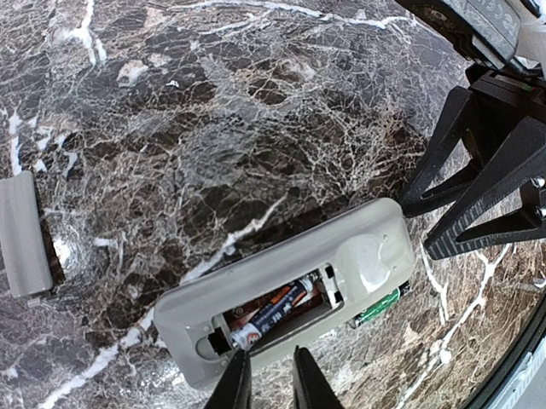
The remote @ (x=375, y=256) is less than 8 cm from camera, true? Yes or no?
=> no
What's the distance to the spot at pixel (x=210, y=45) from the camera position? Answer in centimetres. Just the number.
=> 13.6
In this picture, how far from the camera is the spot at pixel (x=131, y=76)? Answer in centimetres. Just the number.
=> 12.3
